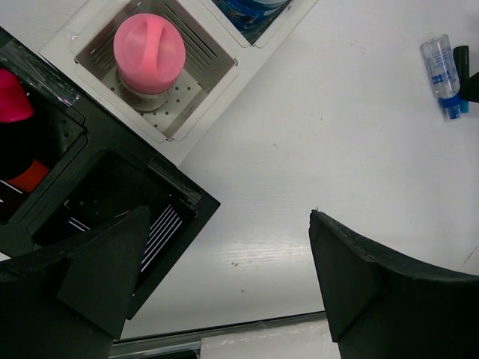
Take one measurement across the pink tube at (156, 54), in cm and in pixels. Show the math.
True size: about 4.1 cm
Edges: (114, 54), (185, 54)
Apparent size = 185 - 114 = 71 px
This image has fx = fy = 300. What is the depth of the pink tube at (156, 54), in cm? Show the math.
Distance from the camera = focal length * true size / apparent size = 300 * 4.1 / 71 = 17.3 cm
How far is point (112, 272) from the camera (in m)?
0.11
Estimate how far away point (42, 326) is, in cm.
7.0
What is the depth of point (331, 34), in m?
0.38
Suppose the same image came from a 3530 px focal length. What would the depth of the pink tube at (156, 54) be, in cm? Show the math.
Distance from the camera = focal length * true size / apparent size = 3530 * 4.1 / 71 = 203.8 cm
